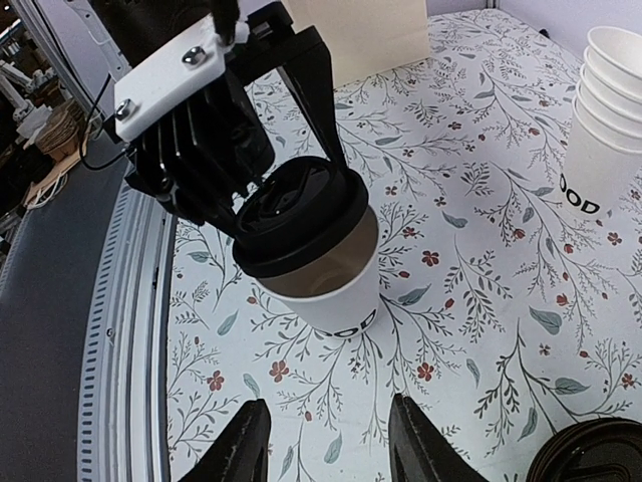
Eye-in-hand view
Aiming the tool tip at the black lid at (x=311, y=201) without moving forward requires 0.6 centimetres to the left and 3.3 centimetres up.
To aim the arm at the cup at (x=598, y=170), jog it 23.5 centimetres to the right and 4.6 centimetres up.
Looking down the gripper's axis, the fingertips are behind the black lid at (x=311, y=201) by 9.6 centimetres.
Ignoring sideways offset, the cup at (x=598, y=170) is ahead of the fingertips along the approach axis by 16.2 centimetres.
